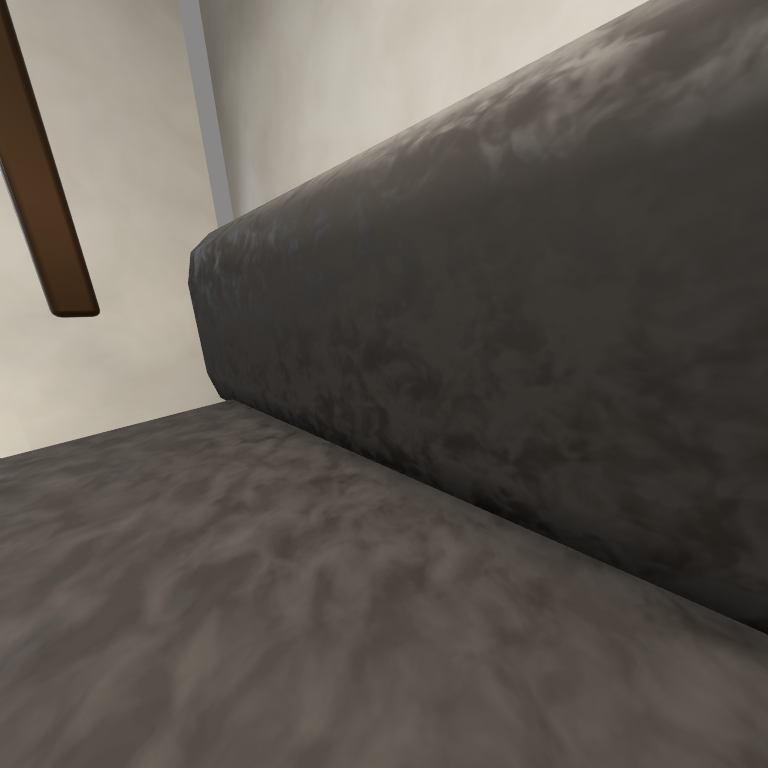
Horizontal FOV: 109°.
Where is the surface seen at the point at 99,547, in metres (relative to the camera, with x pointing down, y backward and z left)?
(0.170, -0.279, 0.295)

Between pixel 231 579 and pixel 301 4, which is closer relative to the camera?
pixel 231 579

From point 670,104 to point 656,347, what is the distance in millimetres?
144

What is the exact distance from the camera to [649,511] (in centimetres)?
20.5

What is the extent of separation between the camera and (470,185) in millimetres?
237

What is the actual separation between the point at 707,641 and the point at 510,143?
39.4 cm

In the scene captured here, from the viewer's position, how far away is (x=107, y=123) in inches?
43.14

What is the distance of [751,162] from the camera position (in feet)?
0.47

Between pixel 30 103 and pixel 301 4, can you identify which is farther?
pixel 301 4

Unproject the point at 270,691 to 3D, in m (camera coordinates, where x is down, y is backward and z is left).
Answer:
(0.194, -0.170, 0.071)

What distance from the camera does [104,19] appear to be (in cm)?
105.1

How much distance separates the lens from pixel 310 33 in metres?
1.09

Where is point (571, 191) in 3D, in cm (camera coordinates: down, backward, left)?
(-13.7, -19.2, -13.4)

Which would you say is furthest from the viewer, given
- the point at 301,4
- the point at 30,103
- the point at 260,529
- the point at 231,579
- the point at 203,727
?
the point at 301,4

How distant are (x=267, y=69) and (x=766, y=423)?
80.95 inches

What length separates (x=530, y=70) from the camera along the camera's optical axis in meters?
0.23

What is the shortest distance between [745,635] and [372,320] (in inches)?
15.78

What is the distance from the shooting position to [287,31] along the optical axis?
116.2cm

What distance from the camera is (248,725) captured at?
15.6 cm

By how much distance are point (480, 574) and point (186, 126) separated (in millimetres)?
2023

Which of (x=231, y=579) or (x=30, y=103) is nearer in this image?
(x=231, y=579)

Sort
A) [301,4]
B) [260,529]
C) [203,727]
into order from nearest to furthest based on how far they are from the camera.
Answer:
[203,727] < [260,529] < [301,4]

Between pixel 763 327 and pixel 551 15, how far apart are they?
100.7cm
